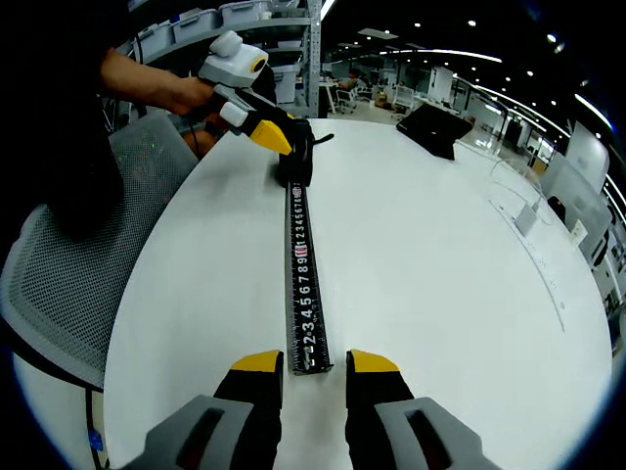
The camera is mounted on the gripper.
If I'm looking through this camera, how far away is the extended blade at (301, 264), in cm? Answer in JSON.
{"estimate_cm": 17.7}
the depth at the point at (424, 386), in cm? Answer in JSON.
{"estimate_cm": 11.8}
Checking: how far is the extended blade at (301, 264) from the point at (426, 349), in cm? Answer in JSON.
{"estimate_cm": 13.0}
